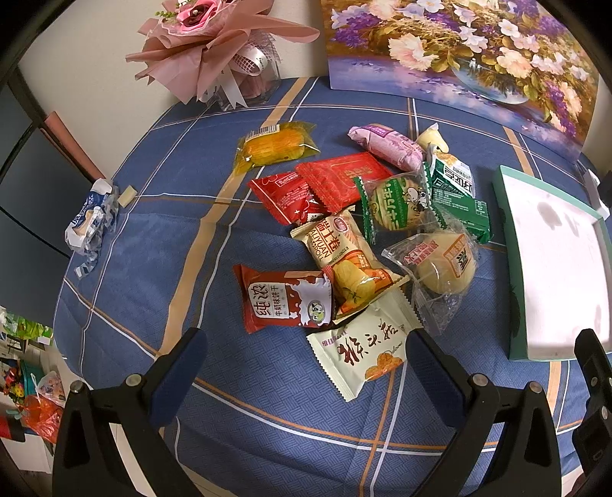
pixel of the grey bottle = no grey bottle in this image
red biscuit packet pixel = (x=285, y=302)
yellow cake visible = yes
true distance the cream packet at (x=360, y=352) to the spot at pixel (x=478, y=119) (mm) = 447
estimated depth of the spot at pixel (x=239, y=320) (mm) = 214
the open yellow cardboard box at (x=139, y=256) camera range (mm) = not in the image
